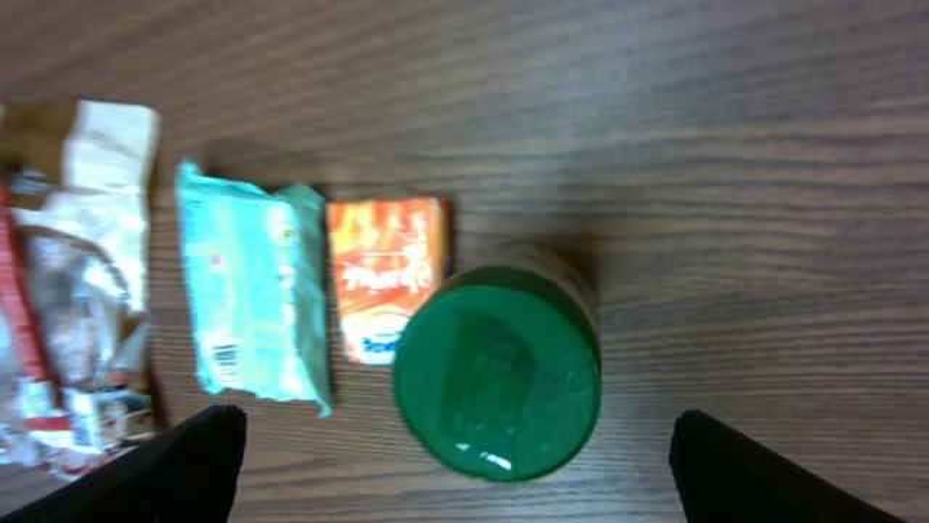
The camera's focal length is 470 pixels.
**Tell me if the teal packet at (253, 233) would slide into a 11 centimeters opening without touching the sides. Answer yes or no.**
Yes

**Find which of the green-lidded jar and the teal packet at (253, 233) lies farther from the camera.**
The teal packet is the farther one.

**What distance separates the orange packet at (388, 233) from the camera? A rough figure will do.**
20 centimeters or so.

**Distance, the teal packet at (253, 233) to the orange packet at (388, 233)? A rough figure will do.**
The distance is about 7 centimeters.

